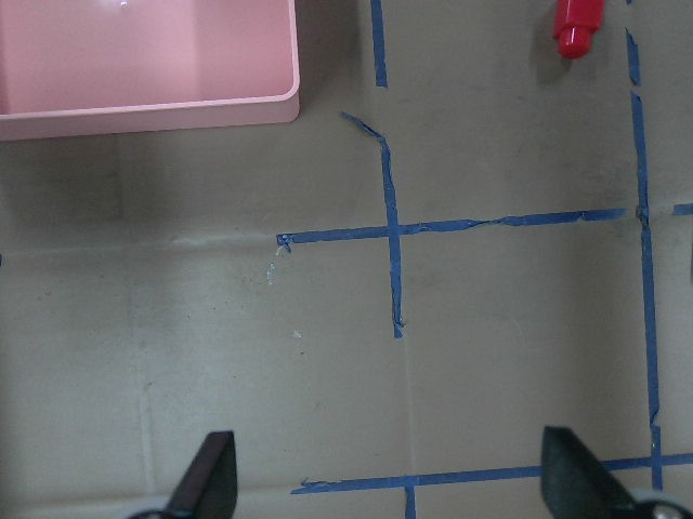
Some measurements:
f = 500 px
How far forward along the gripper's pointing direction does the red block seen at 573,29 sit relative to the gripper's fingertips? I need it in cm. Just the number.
30.9
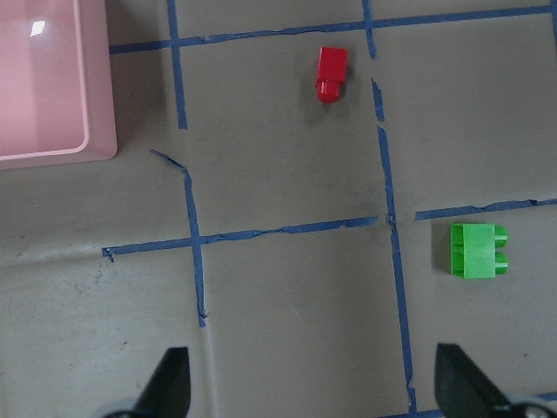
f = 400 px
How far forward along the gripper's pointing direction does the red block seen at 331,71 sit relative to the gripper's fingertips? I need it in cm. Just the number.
31.9
